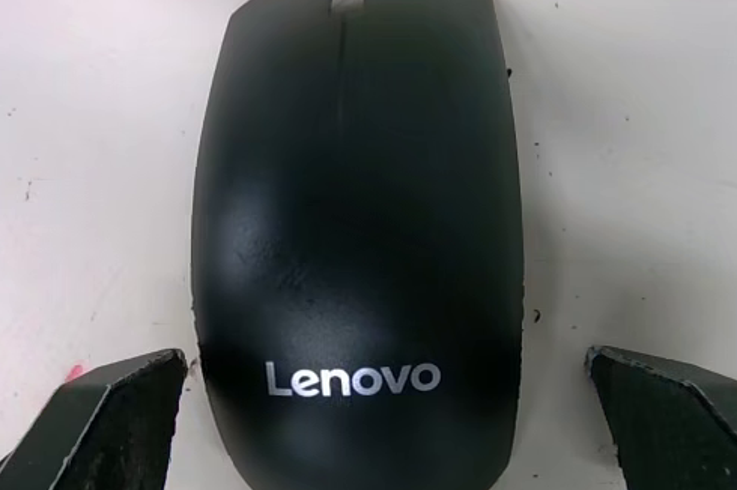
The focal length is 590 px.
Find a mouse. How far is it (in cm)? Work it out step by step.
Position in the image: (357, 221)
Opposite edges: (191, 255), (522, 255)
Apparent span = 522 - 191 = 331 px
Actual span ≈ 5.6 cm
Distance = focal length · actual span / apparent span = 590 · 5.6 / 331 = 10.0 cm
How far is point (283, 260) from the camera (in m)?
0.093
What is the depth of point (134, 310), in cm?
12.3
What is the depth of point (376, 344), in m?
0.089
